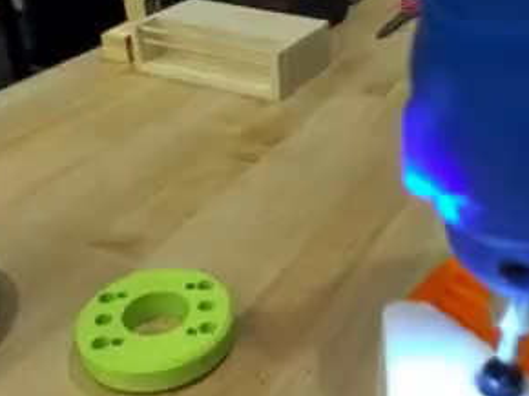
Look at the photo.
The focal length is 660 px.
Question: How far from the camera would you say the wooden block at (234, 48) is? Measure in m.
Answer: 0.691 m.

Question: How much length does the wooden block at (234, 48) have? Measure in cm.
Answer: 21.6 cm.

